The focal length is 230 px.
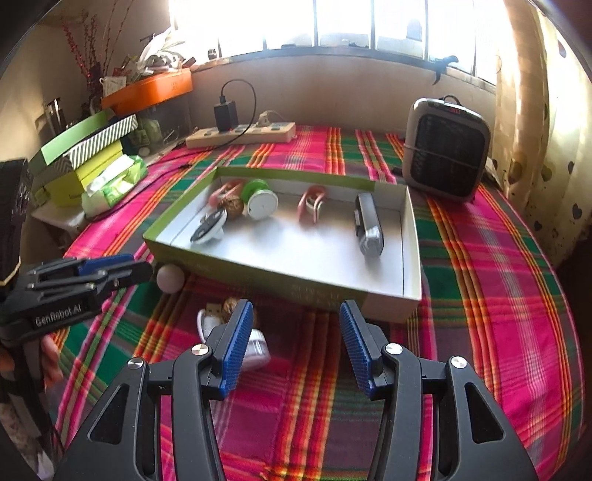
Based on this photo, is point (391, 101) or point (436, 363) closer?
point (436, 363)

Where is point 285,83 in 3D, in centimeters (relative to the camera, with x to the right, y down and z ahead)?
(-2.4, -42.8, 47.7)

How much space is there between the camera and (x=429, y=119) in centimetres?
20.9

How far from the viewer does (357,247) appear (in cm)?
20.9

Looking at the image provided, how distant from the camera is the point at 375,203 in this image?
0.812 ft

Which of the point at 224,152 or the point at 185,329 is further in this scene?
the point at 224,152

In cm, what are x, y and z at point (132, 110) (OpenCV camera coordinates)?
(-41.8, -35.4, 39.3)

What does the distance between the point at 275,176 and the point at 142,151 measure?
488mm

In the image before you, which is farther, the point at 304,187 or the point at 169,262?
the point at 304,187

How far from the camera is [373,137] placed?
0.454m

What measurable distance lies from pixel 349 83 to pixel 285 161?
0.315 metres

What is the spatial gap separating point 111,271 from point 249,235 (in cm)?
13.8

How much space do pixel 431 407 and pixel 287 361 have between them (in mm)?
109

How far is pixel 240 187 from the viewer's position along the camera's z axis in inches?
10.66

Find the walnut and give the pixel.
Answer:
[231, 305]

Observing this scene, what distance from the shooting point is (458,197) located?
0.803ft

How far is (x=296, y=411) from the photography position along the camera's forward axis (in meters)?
0.115

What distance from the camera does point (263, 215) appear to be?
0.791ft
